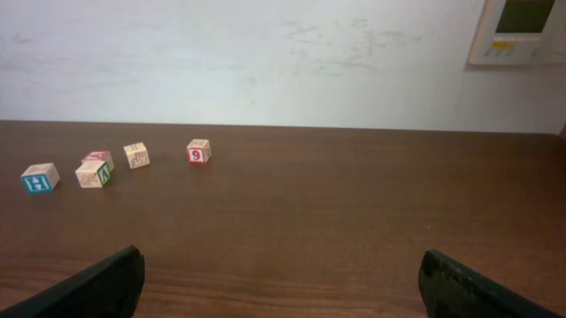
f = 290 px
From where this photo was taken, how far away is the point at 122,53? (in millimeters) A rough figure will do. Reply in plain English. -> 570mm.
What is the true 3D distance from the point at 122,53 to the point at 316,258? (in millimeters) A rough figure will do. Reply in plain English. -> Around 542mm, point to point.
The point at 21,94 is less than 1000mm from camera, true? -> yep
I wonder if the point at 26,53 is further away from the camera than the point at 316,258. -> yep
